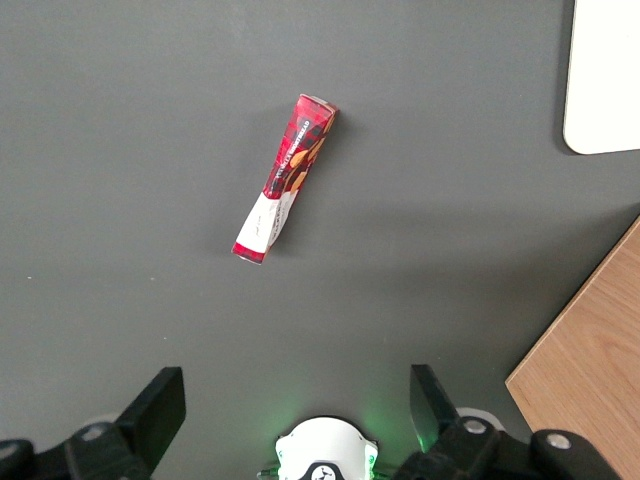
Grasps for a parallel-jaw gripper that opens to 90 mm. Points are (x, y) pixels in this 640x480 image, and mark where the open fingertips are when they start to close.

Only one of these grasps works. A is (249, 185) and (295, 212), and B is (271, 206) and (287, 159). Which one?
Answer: A

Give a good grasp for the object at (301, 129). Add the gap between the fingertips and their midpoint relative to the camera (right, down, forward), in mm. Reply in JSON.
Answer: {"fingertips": [[254, 164], [306, 195]], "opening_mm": 72, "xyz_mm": [-51, -79, 469]}

